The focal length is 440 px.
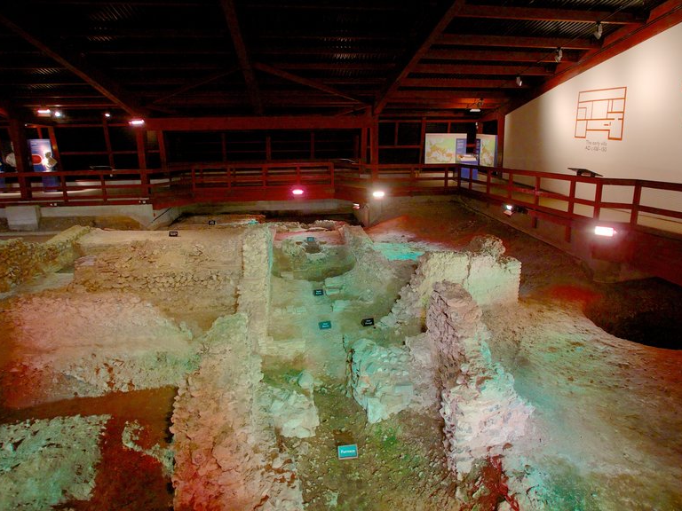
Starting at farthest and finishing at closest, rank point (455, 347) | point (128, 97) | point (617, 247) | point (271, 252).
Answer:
point (128, 97) → point (271, 252) → point (617, 247) → point (455, 347)

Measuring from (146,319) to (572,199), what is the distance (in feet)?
31.7

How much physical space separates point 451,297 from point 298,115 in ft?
39.4

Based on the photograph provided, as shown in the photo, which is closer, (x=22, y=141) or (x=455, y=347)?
(x=455, y=347)

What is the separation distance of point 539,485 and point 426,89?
14315 mm

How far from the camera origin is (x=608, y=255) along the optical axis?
362 inches

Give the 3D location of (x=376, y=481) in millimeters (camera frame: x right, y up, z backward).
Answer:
(478, -2946, -5751)

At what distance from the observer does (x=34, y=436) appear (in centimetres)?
700

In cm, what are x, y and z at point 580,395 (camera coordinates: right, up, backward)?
(352, -205, -635)

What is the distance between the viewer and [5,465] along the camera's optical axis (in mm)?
6369

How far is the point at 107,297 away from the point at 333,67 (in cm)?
923

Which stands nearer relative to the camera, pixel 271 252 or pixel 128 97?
pixel 271 252

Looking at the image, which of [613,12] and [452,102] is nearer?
[613,12]

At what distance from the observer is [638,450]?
5.29 metres

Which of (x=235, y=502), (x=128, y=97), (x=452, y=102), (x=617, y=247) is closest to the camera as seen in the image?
(x=235, y=502)

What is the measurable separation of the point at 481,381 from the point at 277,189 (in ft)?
40.9

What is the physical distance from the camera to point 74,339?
851 centimetres

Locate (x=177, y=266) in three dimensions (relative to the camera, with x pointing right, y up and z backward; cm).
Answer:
(-366, -25, -1010)

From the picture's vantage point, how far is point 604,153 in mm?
11787

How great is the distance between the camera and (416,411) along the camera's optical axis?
676cm

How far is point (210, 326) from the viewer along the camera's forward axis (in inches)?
342

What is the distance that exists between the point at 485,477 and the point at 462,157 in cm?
1401

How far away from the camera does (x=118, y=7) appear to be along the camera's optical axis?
10354mm
